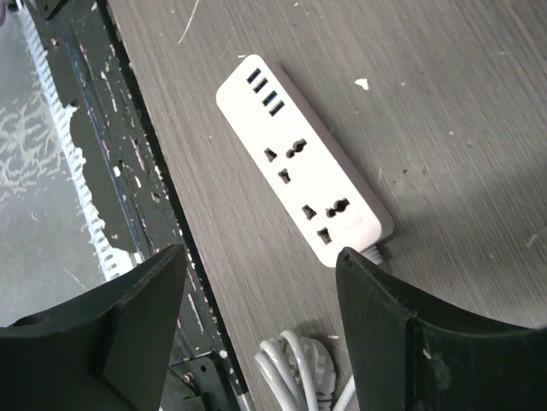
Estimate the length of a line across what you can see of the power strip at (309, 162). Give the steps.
Physical span ≈ 5.3 cm
Endpoints: (273, 188), (336, 143)
Apparent span = sqrt((336 - 273)^2 + (188 - 143)^2) = 77 px
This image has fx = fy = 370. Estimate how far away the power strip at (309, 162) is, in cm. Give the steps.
Depth = focal length * physical span / apparent span = 370 * 5.3 / 77 = 25.5 cm
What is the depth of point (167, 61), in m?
0.345
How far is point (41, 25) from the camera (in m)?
0.437
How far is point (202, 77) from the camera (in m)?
0.325
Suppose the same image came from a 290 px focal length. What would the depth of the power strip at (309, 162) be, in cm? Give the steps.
Depth = focal length * physical span / apparent span = 290 * 5.3 / 77 = 20.0 cm
